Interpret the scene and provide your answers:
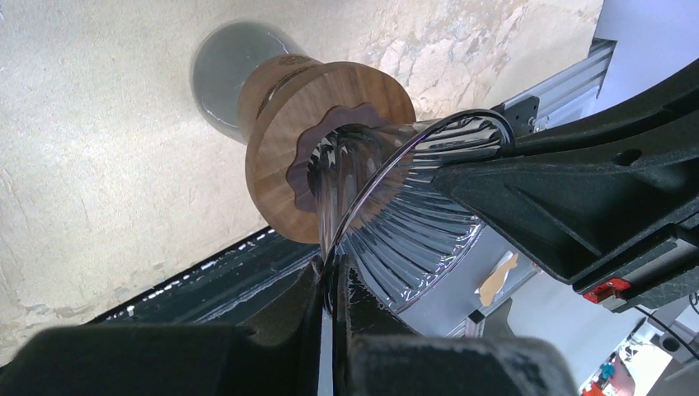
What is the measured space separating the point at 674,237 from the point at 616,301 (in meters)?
0.038

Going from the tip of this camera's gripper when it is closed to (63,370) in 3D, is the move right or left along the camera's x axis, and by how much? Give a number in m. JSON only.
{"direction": "left", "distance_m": 0.018}

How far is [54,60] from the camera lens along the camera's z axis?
0.681 ft

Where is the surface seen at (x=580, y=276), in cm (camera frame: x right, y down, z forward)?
(10.2, 3.4, 15.9)

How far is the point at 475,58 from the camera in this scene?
0.414 meters

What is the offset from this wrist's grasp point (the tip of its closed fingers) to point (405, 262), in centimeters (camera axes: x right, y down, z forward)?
(3.4, 0.7, 3.4)

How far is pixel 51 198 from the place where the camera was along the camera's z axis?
0.241m

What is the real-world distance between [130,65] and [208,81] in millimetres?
50

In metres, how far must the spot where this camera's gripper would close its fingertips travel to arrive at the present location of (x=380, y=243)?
0.038

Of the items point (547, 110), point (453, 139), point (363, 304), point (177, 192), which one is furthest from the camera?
point (547, 110)

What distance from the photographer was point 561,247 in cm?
16.5

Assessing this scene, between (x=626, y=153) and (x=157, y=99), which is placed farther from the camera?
(x=157, y=99)

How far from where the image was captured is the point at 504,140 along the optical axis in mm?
163

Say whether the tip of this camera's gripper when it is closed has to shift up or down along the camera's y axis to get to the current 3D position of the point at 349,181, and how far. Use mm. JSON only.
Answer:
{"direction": "up", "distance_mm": 33}

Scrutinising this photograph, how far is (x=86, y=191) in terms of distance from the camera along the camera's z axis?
252 mm

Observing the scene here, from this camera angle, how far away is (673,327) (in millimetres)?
665

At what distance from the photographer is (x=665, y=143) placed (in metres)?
0.120

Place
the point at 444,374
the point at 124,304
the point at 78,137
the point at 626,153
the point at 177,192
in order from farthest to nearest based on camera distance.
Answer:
the point at 124,304 > the point at 177,192 > the point at 78,137 > the point at 626,153 > the point at 444,374

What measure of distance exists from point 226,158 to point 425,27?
23.2 centimetres

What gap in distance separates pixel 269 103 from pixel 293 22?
0.154m

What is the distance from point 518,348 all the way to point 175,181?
30.0 cm

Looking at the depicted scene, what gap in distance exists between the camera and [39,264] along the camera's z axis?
0.257m

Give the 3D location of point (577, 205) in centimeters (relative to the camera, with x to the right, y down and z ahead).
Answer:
(9.7, 0.2, 15.3)

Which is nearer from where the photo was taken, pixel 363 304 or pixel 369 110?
pixel 363 304

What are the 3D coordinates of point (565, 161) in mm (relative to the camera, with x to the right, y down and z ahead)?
(85, -16, 142)

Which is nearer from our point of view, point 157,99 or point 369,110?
point 369,110
